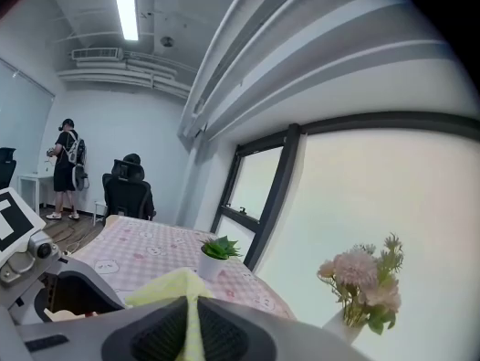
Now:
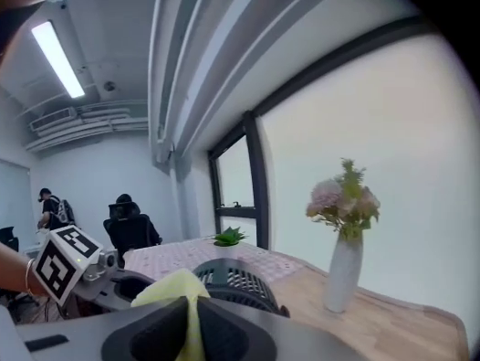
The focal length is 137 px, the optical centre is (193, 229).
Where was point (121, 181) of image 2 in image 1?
[140, 140]
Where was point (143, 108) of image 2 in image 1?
[191, 76]
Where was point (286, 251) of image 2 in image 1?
[270, 283]
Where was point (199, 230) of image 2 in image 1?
[195, 219]
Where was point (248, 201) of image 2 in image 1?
[255, 213]
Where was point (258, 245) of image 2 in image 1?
[245, 262]
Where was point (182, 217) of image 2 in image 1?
[185, 199]
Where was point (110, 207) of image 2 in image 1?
[116, 161]
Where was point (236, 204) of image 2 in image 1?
[243, 210]
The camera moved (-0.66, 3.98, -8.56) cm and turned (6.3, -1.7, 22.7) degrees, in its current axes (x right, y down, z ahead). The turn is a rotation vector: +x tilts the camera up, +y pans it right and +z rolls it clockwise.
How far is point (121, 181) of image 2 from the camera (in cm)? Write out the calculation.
In image 1: (140, 140)
Lens distortion: too large to triangulate
Depth by eye ≈ 248.7 cm
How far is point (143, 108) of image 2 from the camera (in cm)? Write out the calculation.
In image 1: (191, 76)
Lens distortion: too large to triangulate
Depth by eye ≈ 211.6 cm
